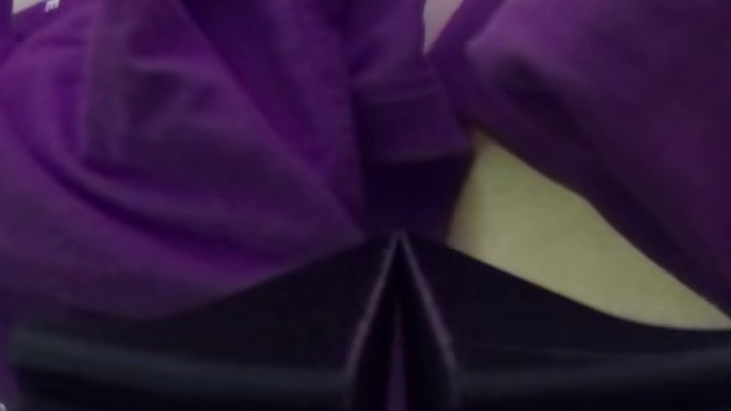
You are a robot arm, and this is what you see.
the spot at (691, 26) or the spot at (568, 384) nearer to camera the spot at (568, 384)
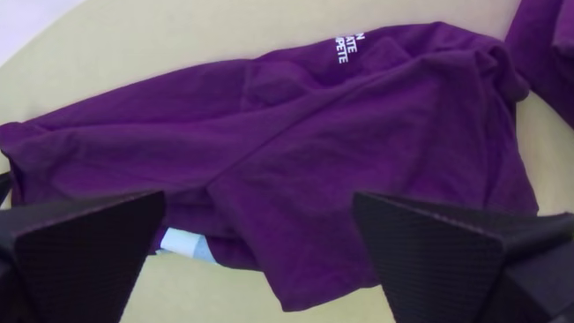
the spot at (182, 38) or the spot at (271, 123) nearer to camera the spot at (271, 123)
